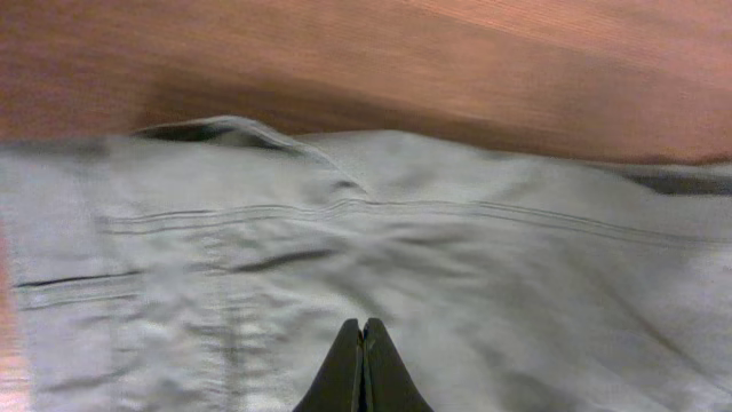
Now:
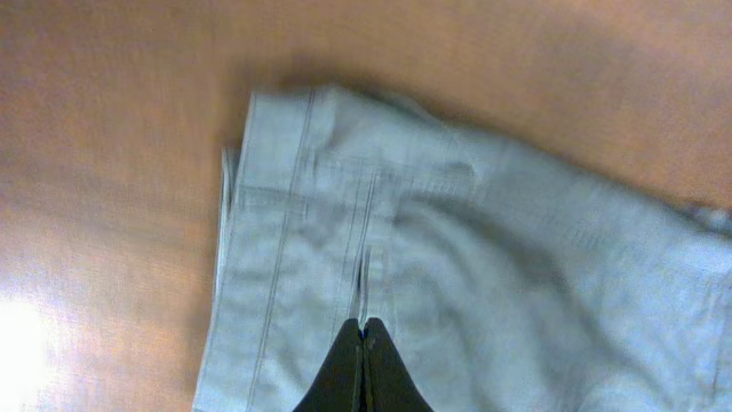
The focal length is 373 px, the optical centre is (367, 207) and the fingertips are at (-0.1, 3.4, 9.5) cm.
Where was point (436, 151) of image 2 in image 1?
[299, 178]
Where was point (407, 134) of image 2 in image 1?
[251, 169]
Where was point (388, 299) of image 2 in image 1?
[274, 370]
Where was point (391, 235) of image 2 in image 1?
[263, 286]
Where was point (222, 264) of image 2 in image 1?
[31, 383]
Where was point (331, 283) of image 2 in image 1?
[196, 362]
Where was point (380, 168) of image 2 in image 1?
[223, 216]
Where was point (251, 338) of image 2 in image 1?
out of view
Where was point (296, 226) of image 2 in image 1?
[129, 310]
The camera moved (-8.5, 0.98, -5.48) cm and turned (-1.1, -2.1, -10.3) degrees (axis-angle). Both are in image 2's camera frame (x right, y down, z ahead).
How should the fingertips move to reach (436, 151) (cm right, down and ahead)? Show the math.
Match in image 1: (299, 178)
Lens distortion: small
With the camera's turn undone = (299, 178) rotated by (1.1, 2.1, 10.3) degrees = (320, 161)
Disparity in x = 320 - 436 = -116 px
Pixels from centre = 320 - 367 = -47 px
Depth = (focal length * move right - pixels from centre * move ahead) / disparity = (373 * (-8.5) - (-47) * (-5.48)) / (-116) = (-3170.5 - 257.56) / (-116) = -3428.06 / (-116) = 29.6 cm
Right of the camera = (x - centre x) * depth / focal length = (436 - 367) * 29.6 / 373 = 5.5 cm
Down from the camera = (y - centre y) * depth / focal length = (151 - 207) * 29.6 / 373 = -4.4 cm
From the fingertips = (right, down, depth) - fingertips = (5.5, -4.4, 29.6) - (-0.1, 3.4, 9.5) = (5.6, -7.8, 20.1) cm
Is that point where the fingertips would close? no
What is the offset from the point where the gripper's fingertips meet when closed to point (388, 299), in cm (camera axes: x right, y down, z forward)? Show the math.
Match in image 1: (274, 370)
Lens distortion: small
With the camera's turn undone = (274, 370) rotated by (1.1, 2.1, 10.3) degrees = (263, 342)
Disparity in x = 263 - 388 = -125 px
Pixels from centre = 263 - 367 = -104 px
Depth = (focal length * move right - pixels from centre * move ahead) / disparity = (373 * (-8.5) - (-104) * (-5.48)) / (-125) = (-3170.5 - 569.92) / (-125) = -3740.42 / (-125) = 29.9 cm
Right of the camera = (x - centre x) * depth / focal length = (388 - 367) * 29.9 / 373 = 1.7 cm
Down from the camera = (y - centre y) * depth / focal length = (299 - 207) * 29.9 / 373 = 7.4 cm
From the fingertips = (right, down, depth) - fingertips = (1.7, 7.4, 29.9) - (-0.1, 3.4, 9.5) = (1.8, 4.0, 20.4) cm
Is that point where the fingertips would close? no
